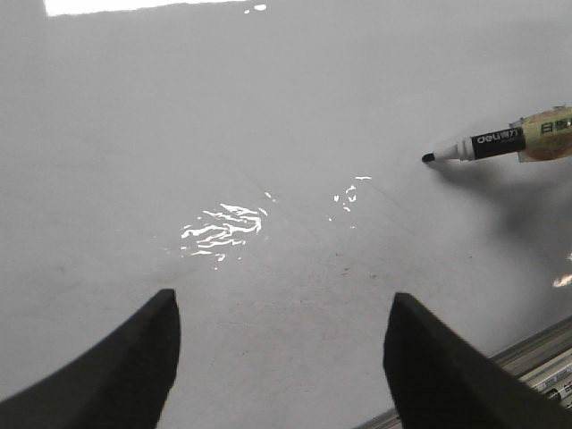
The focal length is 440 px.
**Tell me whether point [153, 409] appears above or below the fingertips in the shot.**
In the shot, point [153, 409] is below the fingertips.

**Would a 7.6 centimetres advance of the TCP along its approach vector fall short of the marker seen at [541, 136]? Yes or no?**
yes

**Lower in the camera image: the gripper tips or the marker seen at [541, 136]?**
In the camera image, the gripper tips appear lower than the marker seen at [541, 136].

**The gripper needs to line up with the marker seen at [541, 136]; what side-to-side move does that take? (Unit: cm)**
It's 14.4 centimetres to the right.

